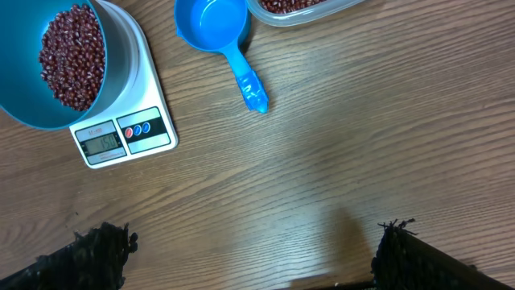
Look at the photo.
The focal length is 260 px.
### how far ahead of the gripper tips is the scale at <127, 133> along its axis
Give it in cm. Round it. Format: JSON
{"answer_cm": 27}

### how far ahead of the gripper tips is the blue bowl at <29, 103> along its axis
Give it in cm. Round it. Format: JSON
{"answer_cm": 23}

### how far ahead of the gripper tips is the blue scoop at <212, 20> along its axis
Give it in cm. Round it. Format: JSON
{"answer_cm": 30}

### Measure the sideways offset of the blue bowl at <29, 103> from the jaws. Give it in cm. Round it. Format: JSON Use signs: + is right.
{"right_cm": -28}

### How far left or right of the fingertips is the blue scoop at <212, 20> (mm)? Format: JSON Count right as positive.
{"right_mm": -59}

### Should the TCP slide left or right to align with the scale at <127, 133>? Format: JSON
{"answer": "left"}

